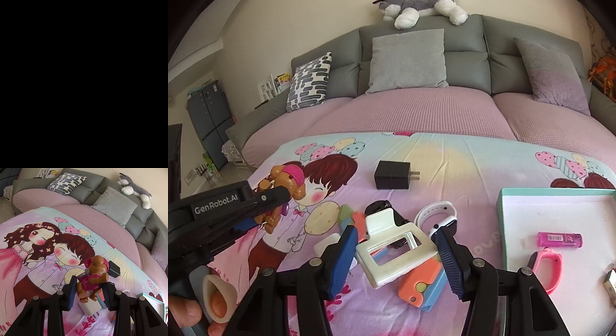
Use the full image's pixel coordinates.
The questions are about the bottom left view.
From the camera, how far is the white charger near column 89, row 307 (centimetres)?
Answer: That's 14.9 cm.
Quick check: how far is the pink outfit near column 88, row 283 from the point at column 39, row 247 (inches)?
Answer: Around 7.4 in.
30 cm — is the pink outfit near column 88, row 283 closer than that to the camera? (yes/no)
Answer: Yes
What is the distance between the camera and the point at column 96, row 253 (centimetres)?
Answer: I'd estimate 30.3 cm.
